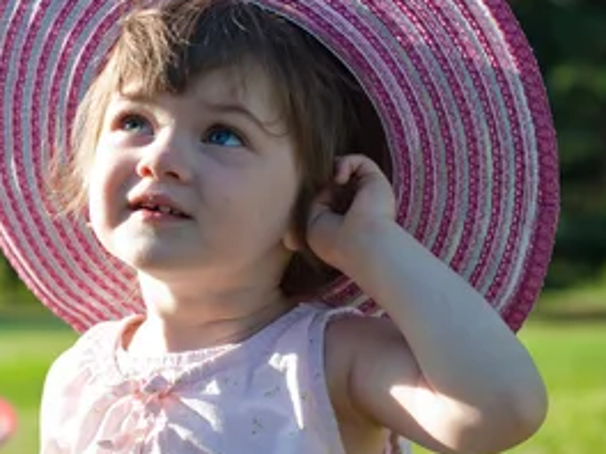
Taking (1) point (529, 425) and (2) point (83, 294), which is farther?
(2) point (83, 294)

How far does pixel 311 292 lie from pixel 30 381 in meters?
9.16

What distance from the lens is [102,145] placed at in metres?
2.10

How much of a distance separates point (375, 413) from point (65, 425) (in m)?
0.54

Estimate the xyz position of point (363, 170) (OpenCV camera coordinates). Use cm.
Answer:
(9, -9, 212)

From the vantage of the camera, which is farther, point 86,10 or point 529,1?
point 529,1

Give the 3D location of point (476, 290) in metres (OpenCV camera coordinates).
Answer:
(0.27, 0.10, 2.16)

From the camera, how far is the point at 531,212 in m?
2.16

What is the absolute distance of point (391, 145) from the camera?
2218mm

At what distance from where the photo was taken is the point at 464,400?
189cm

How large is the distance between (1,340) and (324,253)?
534 inches

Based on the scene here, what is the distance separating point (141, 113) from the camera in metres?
2.07

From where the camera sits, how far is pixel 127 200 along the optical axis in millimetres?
2035

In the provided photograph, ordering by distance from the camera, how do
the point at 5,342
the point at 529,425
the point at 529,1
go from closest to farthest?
the point at 529,425
the point at 5,342
the point at 529,1

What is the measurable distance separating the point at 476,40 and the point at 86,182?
680 millimetres

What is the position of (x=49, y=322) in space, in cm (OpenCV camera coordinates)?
(-357, 134, 1923)

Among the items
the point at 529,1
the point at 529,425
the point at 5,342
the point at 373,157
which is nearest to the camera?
the point at 529,425

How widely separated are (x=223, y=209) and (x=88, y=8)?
0.52 meters

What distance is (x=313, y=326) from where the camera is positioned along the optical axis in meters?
2.09

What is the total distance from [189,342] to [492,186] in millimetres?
537

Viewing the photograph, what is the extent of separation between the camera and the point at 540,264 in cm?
217

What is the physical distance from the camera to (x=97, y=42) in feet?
7.57

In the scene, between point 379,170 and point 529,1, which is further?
point 529,1
